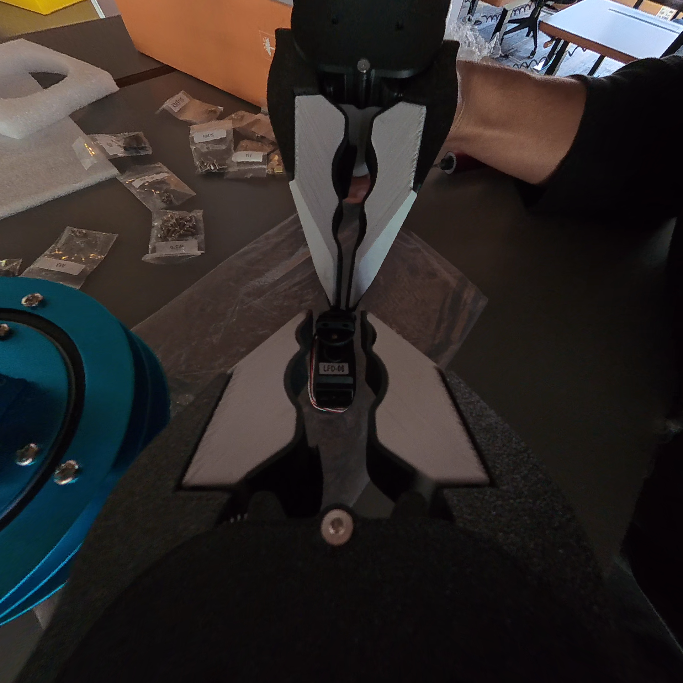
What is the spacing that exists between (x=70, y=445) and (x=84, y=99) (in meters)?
0.37

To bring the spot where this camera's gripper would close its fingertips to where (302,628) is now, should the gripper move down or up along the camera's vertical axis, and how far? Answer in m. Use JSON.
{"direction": "down", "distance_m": 0.055}

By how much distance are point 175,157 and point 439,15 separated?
0.24 metres

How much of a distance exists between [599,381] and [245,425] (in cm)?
24.2

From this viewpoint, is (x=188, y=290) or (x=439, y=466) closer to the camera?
(x=439, y=466)

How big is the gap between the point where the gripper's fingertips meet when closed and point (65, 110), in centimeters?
35.6

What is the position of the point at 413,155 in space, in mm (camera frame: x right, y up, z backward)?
(34, 88, -136)

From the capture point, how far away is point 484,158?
25.8 cm

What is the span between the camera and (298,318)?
12.4cm

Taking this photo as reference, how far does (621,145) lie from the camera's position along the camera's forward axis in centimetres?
21.8

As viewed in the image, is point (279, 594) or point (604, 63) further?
point (604, 63)

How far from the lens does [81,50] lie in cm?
34.1

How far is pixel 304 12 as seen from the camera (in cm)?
13.3

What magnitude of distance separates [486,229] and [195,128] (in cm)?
28.8

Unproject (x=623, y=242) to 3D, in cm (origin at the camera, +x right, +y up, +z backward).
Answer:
(26.4, 9.3, -26.8)

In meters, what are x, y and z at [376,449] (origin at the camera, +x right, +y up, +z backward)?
(0.009, -0.027, -0.072)

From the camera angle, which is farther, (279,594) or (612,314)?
(612,314)

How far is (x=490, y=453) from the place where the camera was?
0.07 meters

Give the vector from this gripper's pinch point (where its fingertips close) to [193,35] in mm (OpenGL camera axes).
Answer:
(-152, 300, -141)

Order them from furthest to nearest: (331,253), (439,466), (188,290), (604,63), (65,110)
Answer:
(604,63) → (65,110) → (188,290) → (331,253) → (439,466)

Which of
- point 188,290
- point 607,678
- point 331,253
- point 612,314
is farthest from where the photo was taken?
point 612,314

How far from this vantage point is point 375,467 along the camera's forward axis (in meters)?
0.08

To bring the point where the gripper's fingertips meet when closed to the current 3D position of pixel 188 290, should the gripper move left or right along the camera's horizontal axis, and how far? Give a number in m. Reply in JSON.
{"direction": "left", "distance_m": 0.110}

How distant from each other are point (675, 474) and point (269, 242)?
0.31 meters

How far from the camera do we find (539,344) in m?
0.21

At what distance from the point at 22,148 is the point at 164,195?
0.445 feet

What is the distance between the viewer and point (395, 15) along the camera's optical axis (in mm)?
132
